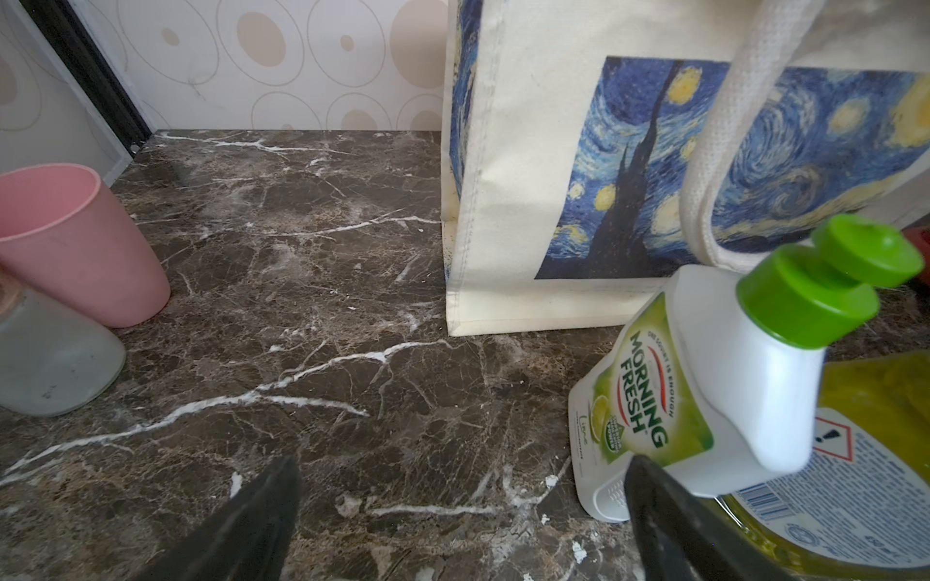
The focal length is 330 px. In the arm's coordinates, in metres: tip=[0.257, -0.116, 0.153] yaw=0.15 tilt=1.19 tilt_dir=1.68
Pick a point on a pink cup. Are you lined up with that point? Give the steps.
Pink cup: at (75, 249)
Going straight down, the gripper lands at: (440, 537)
Error right in the image ≈ -0.249 m
Error up in the image ≈ 0.136 m
Image right, in the arm's axes = (cos(yaw), sin(yaw)) = (cos(0.15), sin(0.15)) = (0.989, 0.149)
Image up, in the arm's axes = (-sin(yaw), cos(yaw)) = (-0.149, 0.989)
Move = error right × image right + error up × image up = -0.249 × (0.989, 0.149) + 0.136 × (-0.149, 0.989) = (-0.267, 0.097) m
New position = tip + move = (0.257, -0.116) + (-0.267, 0.097) = (-0.010, -0.019) m
Length of the move = √((-0.267)² + 0.097²) = 0.284 m
Lined up (within 0.02 m)? 0.284 ≥ 0.02, so no
